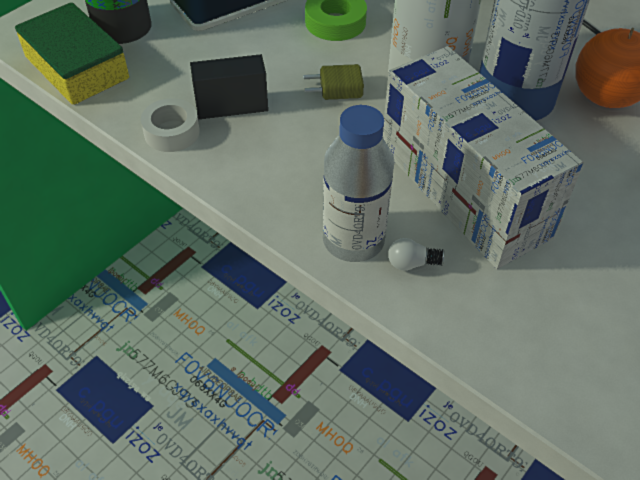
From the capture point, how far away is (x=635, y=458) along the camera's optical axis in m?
0.495

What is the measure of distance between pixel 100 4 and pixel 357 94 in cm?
26.4

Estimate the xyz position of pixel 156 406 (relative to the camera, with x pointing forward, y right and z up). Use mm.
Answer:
(1476, -320, -326)

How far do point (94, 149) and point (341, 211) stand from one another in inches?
40.33

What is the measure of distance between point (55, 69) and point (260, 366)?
95.3 centimetres

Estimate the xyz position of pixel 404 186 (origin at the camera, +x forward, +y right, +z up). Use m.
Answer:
(0.644, 0.072, 0.046)

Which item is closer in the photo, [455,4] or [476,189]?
[476,189]

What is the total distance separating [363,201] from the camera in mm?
537

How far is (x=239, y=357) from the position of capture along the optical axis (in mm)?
1546

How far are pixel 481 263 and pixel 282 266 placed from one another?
0.517ft

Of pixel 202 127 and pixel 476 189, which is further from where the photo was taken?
pixel 202 127

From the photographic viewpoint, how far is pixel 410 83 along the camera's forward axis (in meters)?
0.593

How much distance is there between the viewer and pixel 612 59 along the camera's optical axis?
661mm

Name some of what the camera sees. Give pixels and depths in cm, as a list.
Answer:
- bulb (413, 255): 57.1 cm
- box (229, 86): 67.0 cm

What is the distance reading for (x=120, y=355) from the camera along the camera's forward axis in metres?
1.546

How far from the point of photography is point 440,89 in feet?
1.931

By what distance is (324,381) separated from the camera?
59.58 inches

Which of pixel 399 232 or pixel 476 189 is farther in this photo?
pixel 399 232
